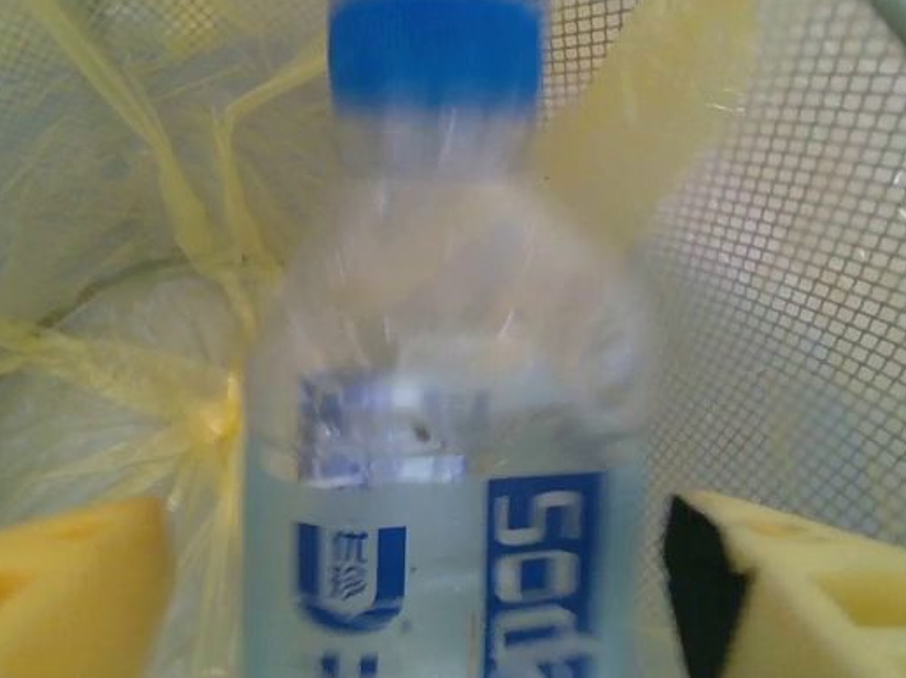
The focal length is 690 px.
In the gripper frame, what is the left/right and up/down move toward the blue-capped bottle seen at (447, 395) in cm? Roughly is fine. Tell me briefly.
0 cm right and 2 cm up.
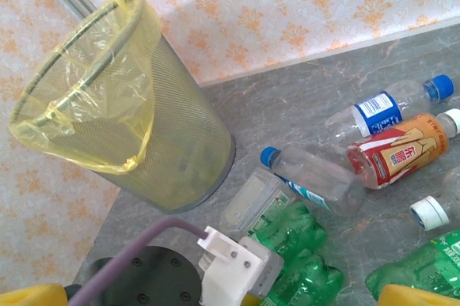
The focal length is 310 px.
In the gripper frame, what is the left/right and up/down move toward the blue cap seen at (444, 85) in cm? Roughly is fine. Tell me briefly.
28 cm right and 2 cm up.
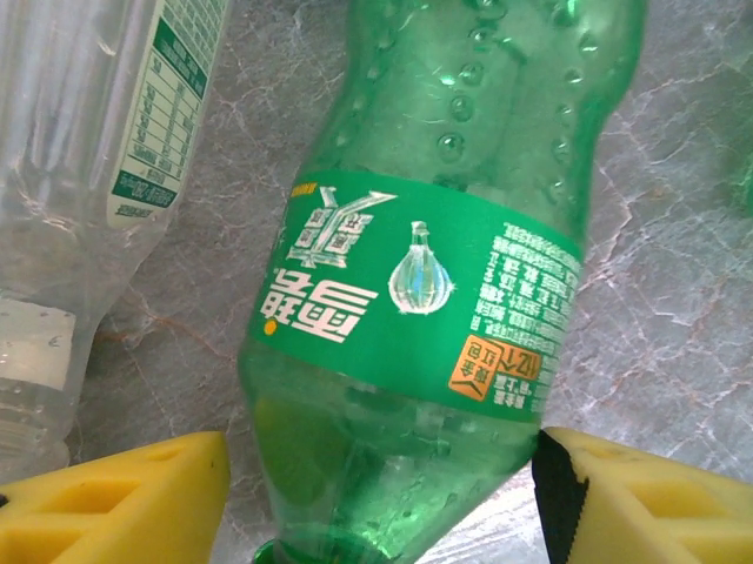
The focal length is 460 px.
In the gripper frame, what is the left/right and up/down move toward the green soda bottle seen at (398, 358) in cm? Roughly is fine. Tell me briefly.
0 cm right and 3 cm up.
